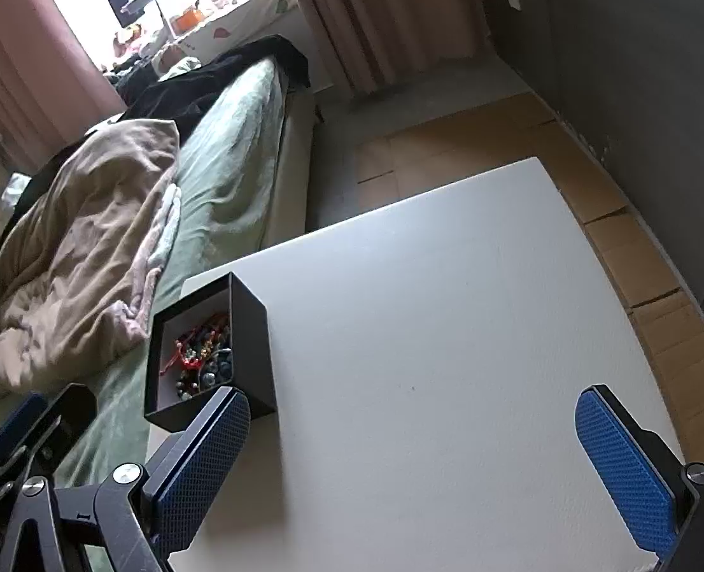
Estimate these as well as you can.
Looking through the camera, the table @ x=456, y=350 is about 270 mm away.
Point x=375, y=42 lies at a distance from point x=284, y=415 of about 1503 mm.
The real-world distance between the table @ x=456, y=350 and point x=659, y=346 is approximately 563 mm.
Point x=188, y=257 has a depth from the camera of 545 mm.
